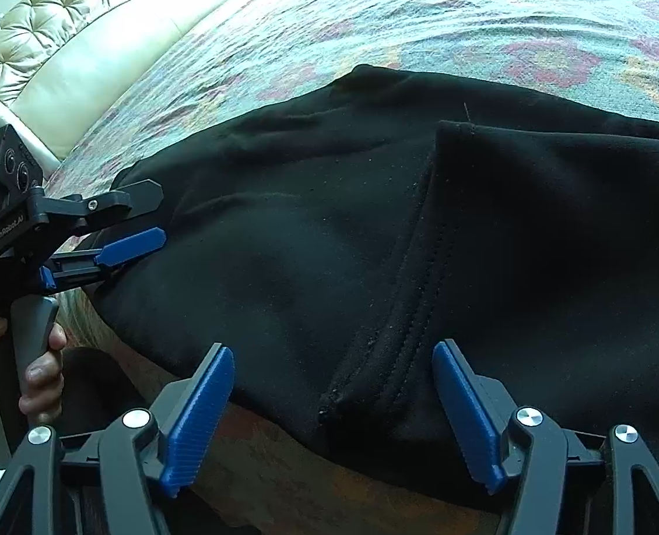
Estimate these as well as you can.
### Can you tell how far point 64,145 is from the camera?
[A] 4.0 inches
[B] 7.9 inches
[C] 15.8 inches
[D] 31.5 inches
D

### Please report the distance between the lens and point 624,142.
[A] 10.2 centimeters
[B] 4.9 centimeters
A

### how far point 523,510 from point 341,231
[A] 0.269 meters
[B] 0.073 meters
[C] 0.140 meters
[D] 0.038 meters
C

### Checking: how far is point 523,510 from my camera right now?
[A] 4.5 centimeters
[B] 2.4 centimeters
A

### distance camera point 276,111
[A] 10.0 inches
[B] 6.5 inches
A

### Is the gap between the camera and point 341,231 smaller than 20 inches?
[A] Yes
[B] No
A

